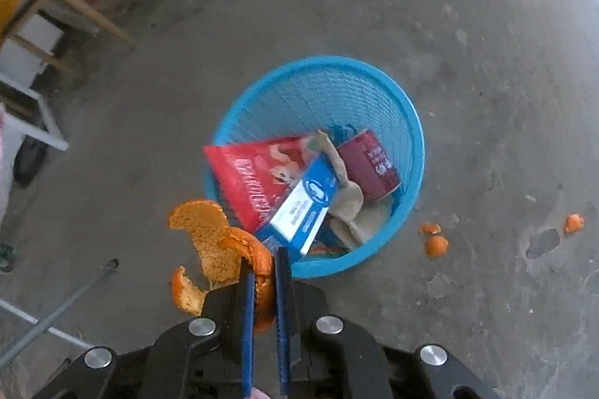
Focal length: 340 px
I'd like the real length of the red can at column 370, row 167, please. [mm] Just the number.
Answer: 86
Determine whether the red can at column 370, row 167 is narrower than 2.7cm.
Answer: No.
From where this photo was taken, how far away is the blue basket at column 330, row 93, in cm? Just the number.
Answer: 41
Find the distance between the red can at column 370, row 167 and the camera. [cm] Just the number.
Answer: 42
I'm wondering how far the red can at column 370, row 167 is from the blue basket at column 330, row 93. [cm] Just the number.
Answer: 11
